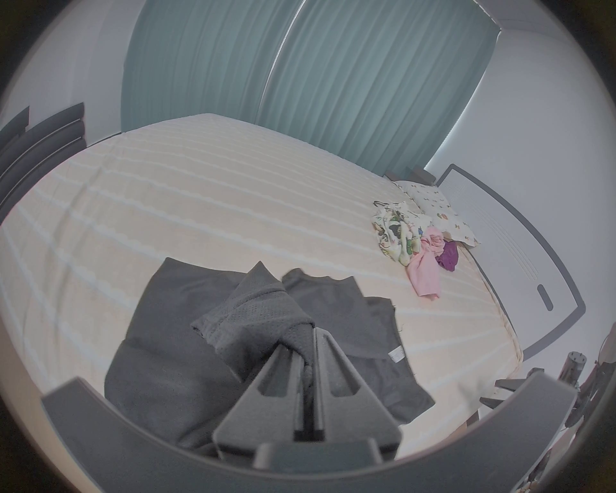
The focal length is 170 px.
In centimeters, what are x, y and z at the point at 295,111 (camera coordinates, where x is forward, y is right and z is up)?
(115.9, -9.8, 112.7)

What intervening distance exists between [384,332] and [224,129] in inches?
39.56

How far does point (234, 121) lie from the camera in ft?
2.89

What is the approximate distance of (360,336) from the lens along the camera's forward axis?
21.2 centimetres

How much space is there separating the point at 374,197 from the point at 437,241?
33.9 centimetres

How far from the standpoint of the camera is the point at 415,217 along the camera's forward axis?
1.414 feet

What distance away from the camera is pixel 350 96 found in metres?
1.05

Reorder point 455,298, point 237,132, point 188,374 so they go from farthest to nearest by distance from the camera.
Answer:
1. point 237,132
2. point 455,298
3. point 188,374

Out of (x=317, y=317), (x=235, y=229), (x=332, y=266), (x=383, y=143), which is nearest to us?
(x=317, y=317)

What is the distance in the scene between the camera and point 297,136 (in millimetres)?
1306

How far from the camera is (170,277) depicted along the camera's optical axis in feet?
0.56

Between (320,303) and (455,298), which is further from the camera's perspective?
(455,298)

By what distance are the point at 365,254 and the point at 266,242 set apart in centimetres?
22.4

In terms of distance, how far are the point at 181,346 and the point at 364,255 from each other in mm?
360

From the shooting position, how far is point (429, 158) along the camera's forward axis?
1375 mm

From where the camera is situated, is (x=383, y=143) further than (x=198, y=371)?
Yes

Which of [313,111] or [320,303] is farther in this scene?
[313,111]

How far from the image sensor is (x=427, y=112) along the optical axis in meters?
1.05

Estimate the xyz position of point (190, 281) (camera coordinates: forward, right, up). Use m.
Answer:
(0.180, -0.145, -0.043)

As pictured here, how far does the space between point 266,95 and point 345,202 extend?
129.8cm

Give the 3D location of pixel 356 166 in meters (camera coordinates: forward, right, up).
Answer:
(1.110, 0.359, 0.581)

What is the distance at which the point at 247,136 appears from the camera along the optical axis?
0.70m

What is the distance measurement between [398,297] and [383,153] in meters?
1.57
